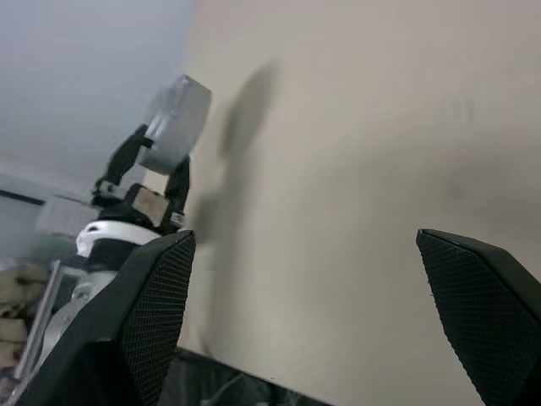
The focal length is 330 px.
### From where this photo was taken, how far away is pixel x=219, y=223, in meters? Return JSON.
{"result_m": 0.315}

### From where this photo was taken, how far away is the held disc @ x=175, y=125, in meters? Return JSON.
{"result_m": 0.252}

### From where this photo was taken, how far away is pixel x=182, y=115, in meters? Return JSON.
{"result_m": 0.255}

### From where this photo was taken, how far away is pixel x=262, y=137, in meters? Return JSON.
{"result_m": 0.289}

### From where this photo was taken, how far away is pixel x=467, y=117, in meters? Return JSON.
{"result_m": 0.141}

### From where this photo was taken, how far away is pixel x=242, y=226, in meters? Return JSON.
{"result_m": 0.278}

